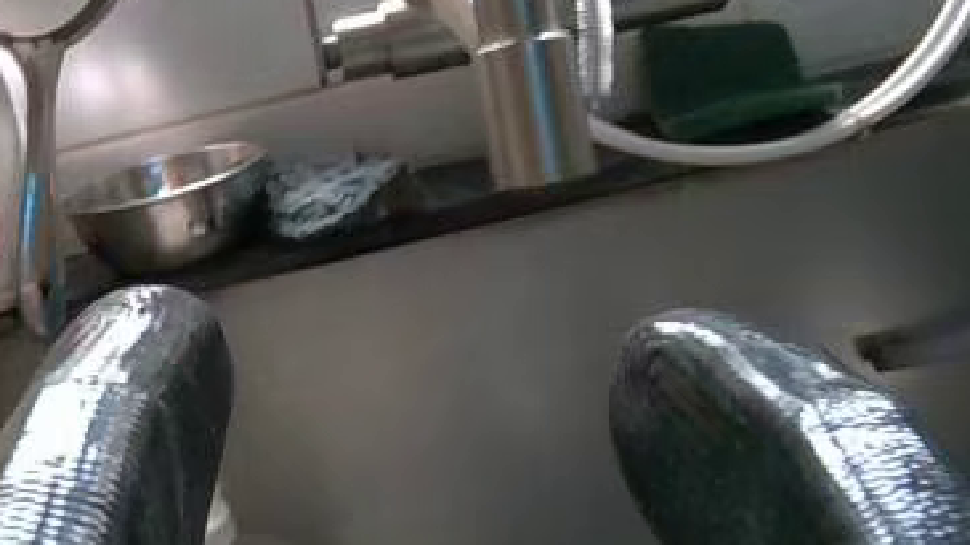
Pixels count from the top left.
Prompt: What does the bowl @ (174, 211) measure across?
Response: 3.0 inches

